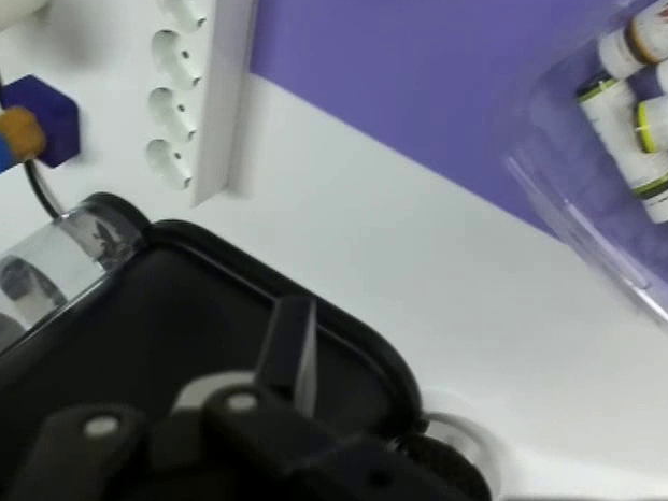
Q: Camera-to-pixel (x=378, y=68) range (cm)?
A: 45.7
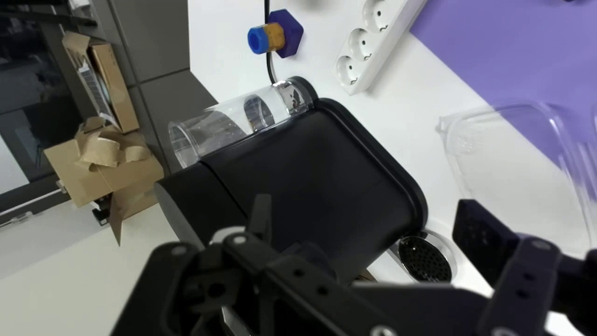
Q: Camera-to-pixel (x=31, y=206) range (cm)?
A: 166.7
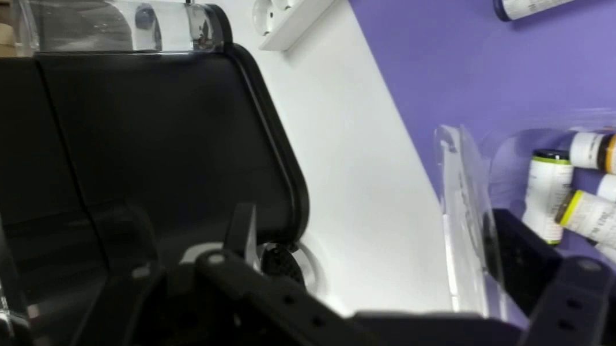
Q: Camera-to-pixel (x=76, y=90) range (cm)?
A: 40.6
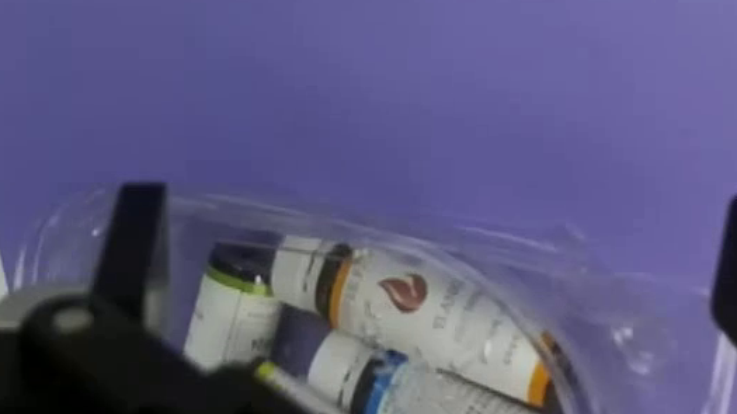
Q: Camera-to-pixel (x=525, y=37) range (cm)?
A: 26.3
